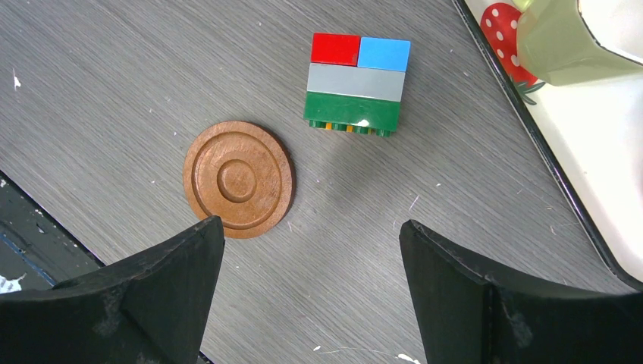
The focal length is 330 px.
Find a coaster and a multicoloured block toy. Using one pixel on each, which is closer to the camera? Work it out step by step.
Coaster: at (237, 167), depth ≈ 30.4 cm
Multicoloured block toy: at (358, 64), depth ≈ 21.5 cm
Comparison: 21.5 < 30.4
Answer: multicoloured block toy
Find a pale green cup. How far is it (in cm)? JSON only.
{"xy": [579, 34], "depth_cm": 15.1}
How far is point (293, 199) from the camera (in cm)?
30.2
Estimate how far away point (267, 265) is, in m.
0.319
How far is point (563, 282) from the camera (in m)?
0.265
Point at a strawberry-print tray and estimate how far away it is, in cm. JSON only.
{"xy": [581, 120], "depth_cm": 24.4}
